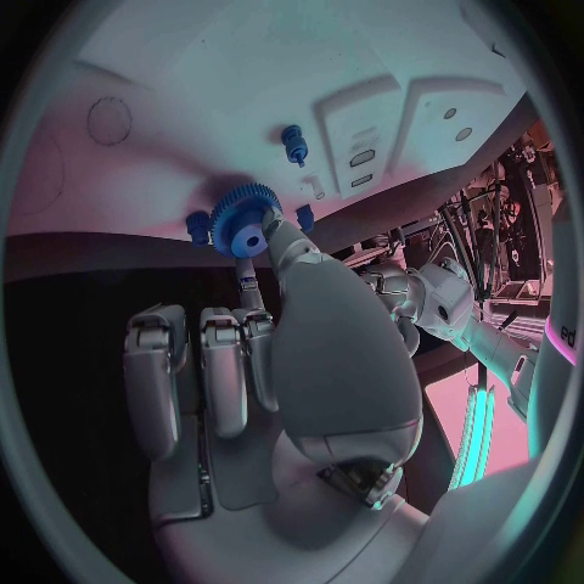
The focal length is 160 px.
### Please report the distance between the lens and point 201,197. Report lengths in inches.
about 4 inches

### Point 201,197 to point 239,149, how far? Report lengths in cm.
about 5 centimeters

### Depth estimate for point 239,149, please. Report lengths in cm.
about 8 centimeters

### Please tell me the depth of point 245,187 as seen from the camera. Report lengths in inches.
about 4 inches

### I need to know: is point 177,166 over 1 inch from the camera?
yep

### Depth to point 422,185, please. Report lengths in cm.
about 20 centimeters

